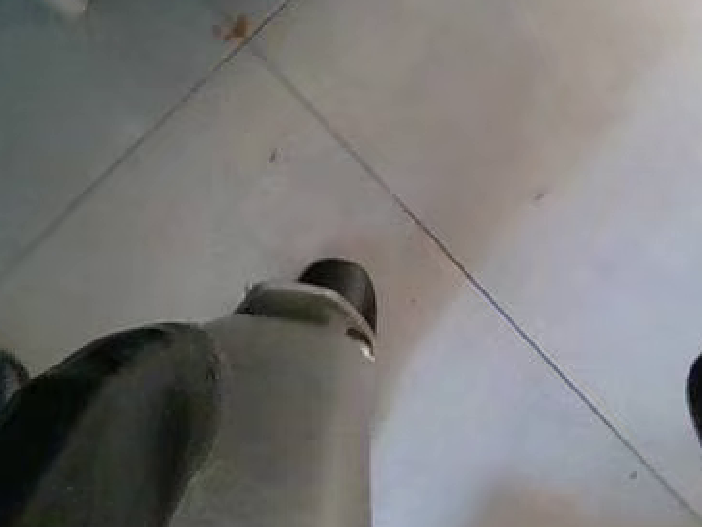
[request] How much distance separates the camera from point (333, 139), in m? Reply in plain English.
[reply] The depth of point (333, 139) is 0.624 m.
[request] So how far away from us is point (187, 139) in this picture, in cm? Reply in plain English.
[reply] The distance between the lens and point (187, 139) is 63.1 cm.
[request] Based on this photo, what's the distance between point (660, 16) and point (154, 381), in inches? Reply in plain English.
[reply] In the real scene, point (660, 16) and point (154, 381) are separated by 24.3 in, point to point.
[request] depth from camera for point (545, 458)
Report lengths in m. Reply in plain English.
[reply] Point (545, 458) is at a depth of 0.621 m.
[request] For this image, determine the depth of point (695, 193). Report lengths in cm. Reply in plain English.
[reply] Relative to the camera, point (695, 193) sits at a depth of 60.7 cm.
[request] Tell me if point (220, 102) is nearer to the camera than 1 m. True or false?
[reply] true
